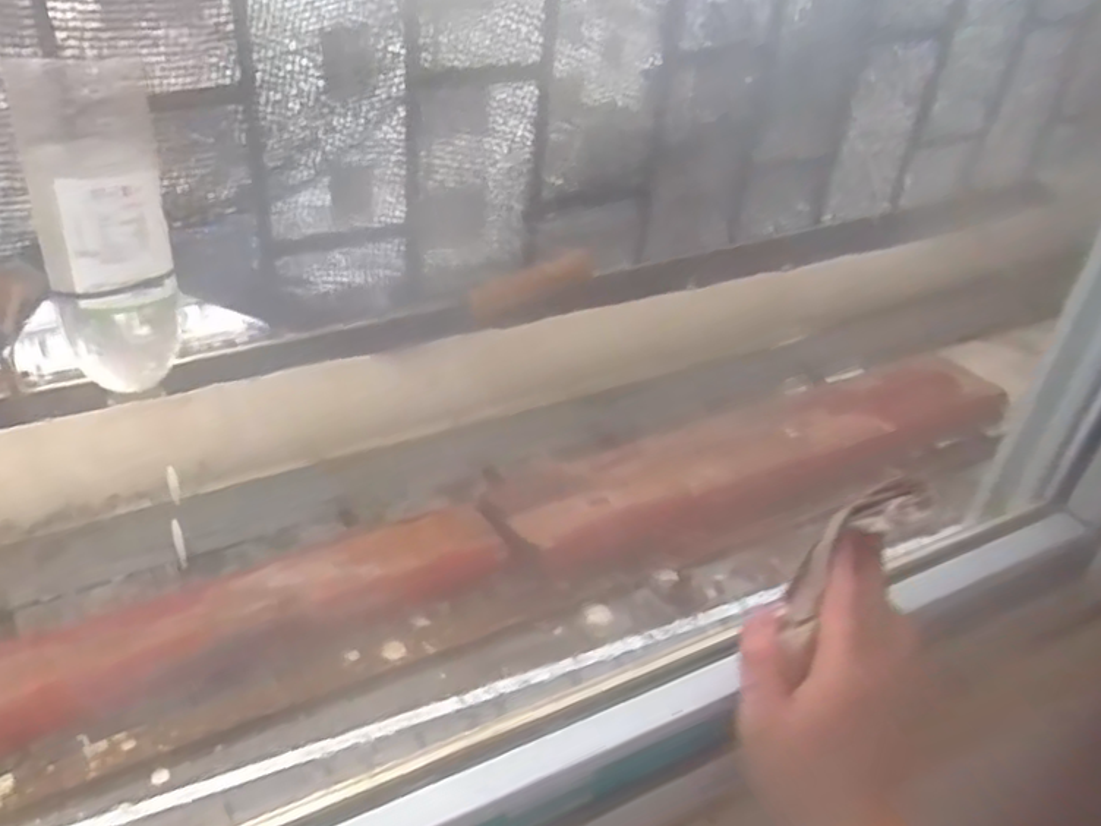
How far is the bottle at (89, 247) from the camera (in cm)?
57.4
